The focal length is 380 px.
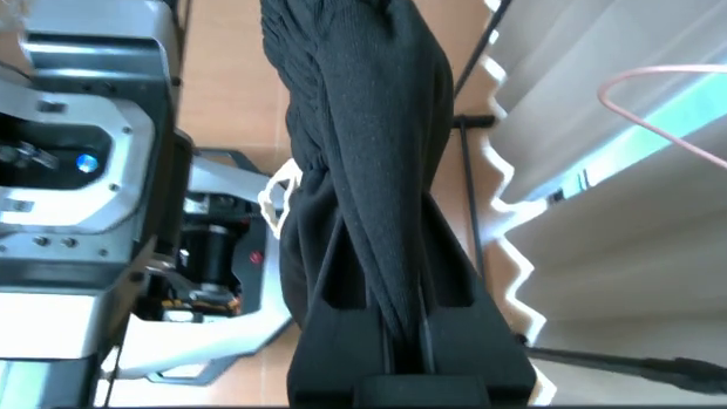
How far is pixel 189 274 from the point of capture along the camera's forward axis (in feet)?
3.086

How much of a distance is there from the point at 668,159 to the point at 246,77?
4.056ft

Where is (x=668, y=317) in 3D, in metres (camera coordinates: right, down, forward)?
(0.568, 0.210, 0.700)

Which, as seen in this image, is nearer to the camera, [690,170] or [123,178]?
[123,178]

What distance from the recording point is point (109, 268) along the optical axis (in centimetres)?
34.8

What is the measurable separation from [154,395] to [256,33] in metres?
1.262

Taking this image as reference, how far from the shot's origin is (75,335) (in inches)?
12.41

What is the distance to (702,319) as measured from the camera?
0.628 metres

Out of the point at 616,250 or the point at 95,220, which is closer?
the point at 95,220

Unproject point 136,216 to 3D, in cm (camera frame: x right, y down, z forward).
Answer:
(-22.7, 1.2, 36.9)

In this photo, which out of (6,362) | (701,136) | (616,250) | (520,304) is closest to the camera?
(6,362)

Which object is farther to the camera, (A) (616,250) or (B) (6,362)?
(A) (616,250)

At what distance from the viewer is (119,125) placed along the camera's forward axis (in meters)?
0.375

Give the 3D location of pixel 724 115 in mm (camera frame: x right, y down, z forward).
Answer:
(522, -129, 546)

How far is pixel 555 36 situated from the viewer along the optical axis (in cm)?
102.7

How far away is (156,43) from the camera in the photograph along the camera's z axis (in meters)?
0.402

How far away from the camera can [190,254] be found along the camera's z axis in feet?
3.201

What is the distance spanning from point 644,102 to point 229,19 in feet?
4.444

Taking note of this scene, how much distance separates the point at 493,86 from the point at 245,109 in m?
0.928

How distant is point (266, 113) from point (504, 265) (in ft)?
3.151

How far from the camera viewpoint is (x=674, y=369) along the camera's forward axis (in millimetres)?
399

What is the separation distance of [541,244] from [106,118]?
3.633 ft

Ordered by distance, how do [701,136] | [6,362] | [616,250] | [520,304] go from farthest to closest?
[520,304]
[616,250]
[701,136]
[6,362]
